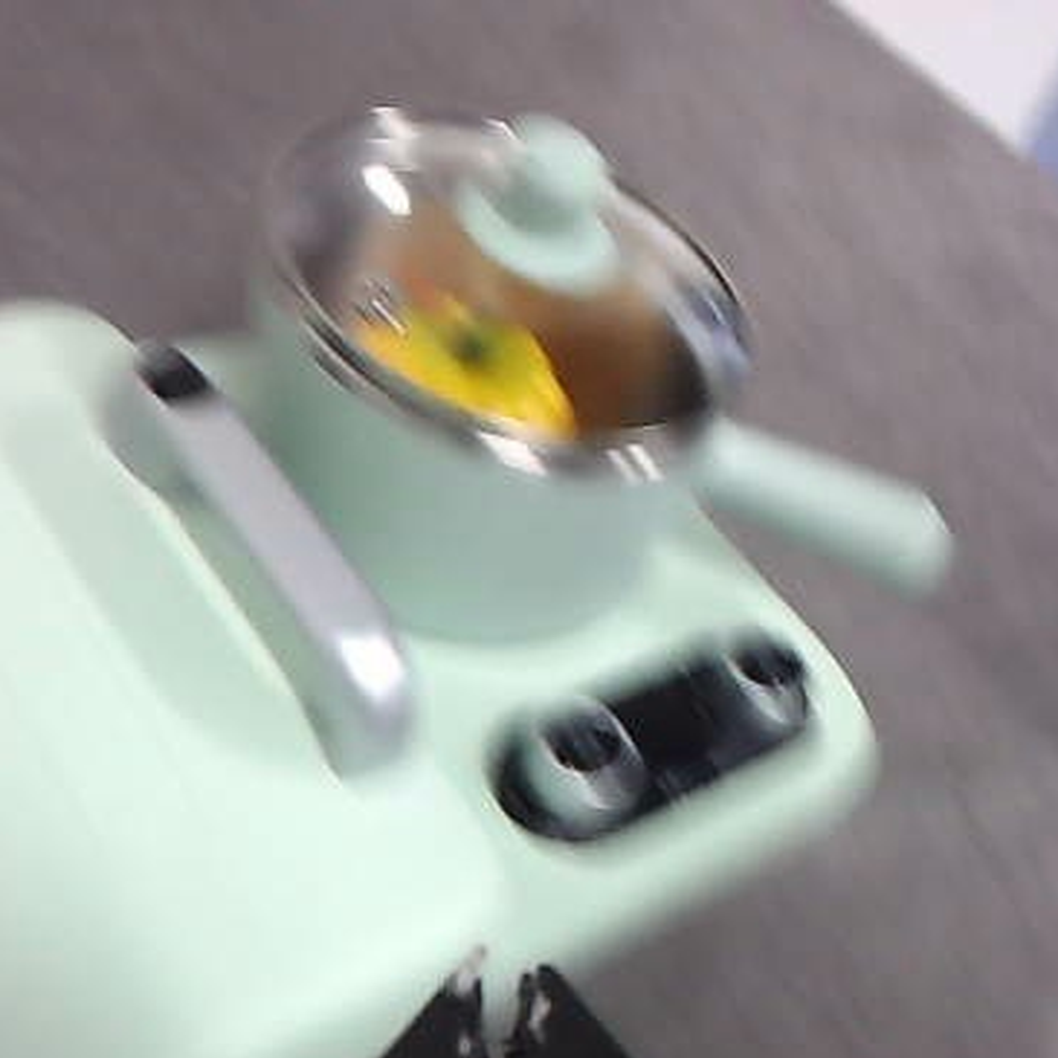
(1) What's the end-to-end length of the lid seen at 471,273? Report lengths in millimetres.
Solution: 156mm
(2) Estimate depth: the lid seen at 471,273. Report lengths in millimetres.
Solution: 425mm
